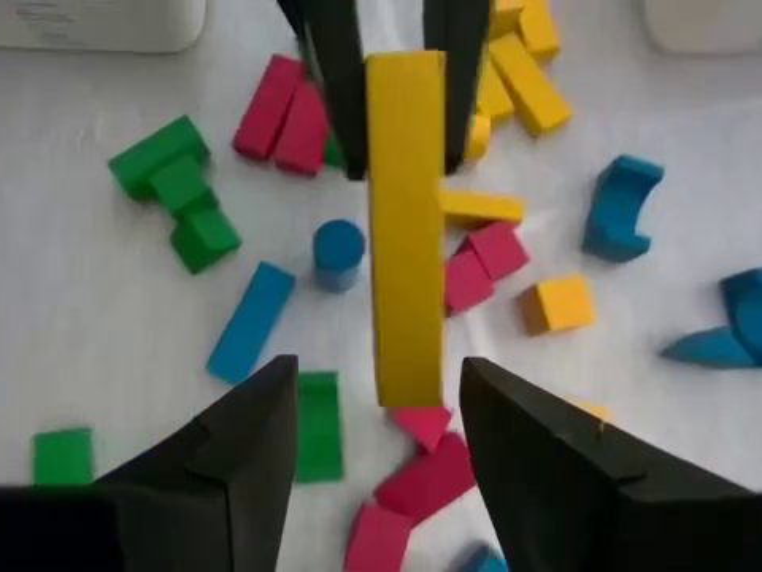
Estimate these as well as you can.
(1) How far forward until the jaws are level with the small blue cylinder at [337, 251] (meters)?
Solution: ~0.174 meters
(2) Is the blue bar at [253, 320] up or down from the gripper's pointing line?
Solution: down
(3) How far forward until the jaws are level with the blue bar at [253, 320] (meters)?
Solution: ~0.195 meters
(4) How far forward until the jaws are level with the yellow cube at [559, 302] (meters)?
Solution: ~0.189 meters
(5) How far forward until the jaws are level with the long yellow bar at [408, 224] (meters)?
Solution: ~0.016 meters
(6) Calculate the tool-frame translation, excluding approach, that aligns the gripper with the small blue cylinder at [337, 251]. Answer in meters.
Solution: 0.010 meters to the left; 0.026 meters down
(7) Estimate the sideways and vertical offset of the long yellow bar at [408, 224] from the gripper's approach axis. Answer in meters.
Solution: 0.006 meters to the right; 0.028 meters up
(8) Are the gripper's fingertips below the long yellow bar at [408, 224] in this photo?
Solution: yes
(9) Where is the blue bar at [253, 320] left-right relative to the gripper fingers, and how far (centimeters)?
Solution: 6.1 centimeters to the left
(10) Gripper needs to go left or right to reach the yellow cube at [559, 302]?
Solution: right
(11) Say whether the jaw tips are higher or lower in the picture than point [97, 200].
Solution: lower
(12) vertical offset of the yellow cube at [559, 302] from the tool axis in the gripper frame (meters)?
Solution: 0.062 meters down
